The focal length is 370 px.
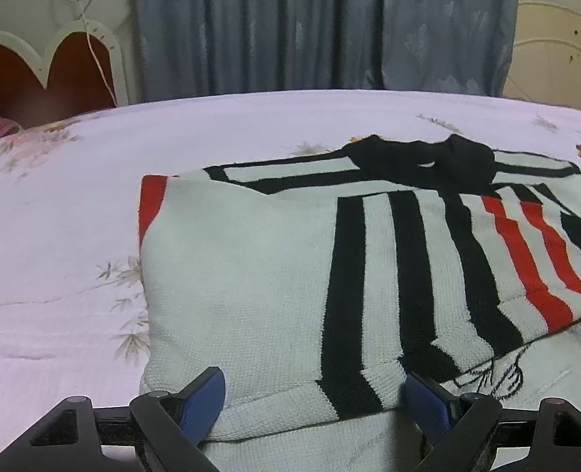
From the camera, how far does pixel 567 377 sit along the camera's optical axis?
0.441ft

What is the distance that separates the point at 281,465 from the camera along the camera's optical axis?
0.382 feet

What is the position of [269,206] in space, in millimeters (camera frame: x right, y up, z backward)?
(-14, 20, -253)

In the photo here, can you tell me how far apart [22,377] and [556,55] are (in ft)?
7.139

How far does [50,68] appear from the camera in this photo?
4.175 ft

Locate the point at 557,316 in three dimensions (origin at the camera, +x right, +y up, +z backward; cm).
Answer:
(13.8, -3.7, -15.4)

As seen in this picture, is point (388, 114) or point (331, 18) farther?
point (331, 18)

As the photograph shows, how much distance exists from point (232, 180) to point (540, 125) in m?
0.477

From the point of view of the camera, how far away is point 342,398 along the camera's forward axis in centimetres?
13.8

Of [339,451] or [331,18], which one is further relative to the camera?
[331,18]

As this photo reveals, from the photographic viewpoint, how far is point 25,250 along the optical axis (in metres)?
0.237

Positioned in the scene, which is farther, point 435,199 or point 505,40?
point 505,40

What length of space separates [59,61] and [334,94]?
143.9 centimetres

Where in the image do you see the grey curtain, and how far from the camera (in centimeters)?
(326, 17), 132.6 centimeters

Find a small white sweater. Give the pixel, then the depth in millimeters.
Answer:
(266, 262), 206 millimeters

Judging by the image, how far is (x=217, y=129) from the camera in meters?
0.394

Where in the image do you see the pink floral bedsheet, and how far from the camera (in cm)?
(27, 252), 23.5 cm

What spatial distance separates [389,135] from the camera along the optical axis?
0.383 metres

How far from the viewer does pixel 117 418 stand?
0.275ft

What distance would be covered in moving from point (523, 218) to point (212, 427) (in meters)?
0.238
